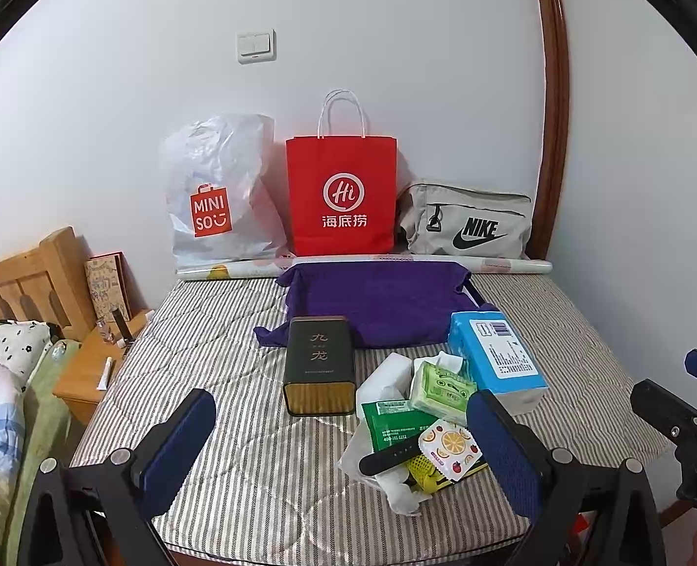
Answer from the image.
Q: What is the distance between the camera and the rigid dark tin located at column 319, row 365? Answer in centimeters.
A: About 32.3 cm.
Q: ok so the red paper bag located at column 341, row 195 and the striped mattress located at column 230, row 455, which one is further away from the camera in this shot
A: It would be the red paper bag.
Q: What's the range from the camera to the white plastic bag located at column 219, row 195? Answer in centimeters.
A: Around 53.5 cm.
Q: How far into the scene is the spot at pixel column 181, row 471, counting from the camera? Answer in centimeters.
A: It's about 6.9 cm away.
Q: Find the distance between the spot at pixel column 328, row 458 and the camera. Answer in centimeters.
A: About 28.5 cm from the camera.
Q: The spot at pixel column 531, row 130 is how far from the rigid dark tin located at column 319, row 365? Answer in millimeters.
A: About 855 mm apart.
